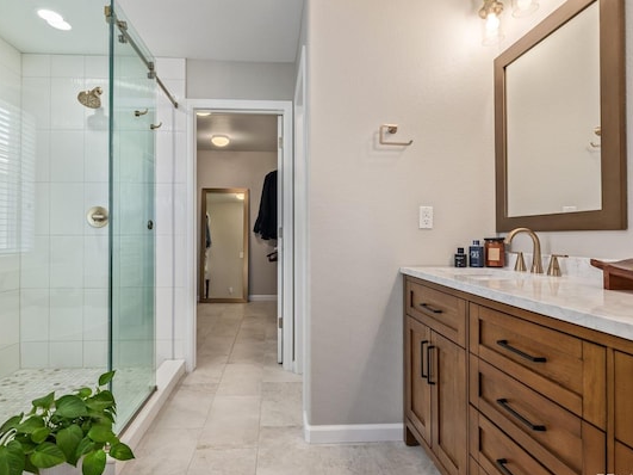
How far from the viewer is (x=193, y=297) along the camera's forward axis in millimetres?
2695

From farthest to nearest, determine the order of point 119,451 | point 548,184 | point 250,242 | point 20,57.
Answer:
point 250,242, point 20,57, point 548,184, point 119,451

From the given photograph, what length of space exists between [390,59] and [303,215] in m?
1.01

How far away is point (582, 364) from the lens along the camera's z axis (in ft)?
2.49

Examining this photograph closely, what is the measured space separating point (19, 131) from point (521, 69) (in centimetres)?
301

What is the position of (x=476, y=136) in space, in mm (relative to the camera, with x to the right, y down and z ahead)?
(861, -550, 1907)

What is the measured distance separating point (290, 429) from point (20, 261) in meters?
2.05

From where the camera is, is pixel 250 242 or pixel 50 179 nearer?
pixel 50 179

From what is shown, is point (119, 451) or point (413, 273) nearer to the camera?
point (119, 451)

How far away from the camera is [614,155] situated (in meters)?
1.29

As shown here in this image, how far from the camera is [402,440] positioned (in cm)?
180

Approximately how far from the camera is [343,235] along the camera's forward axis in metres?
1.80

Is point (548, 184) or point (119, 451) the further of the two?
point (548, 184)

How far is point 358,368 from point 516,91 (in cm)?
162

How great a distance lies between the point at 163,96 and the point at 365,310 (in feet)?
7.17

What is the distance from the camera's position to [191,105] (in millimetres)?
2678

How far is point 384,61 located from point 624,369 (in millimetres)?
1675

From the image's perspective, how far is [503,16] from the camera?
1.86 metres

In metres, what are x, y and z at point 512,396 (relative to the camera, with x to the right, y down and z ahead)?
(0.53, 0.44, 0.98)

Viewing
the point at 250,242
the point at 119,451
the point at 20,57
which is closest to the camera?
the point at 119,451

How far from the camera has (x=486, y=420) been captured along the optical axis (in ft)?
3.56

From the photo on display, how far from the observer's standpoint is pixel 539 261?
1.55m

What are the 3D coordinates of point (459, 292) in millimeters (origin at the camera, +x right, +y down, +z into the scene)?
(513, 200, 1269)
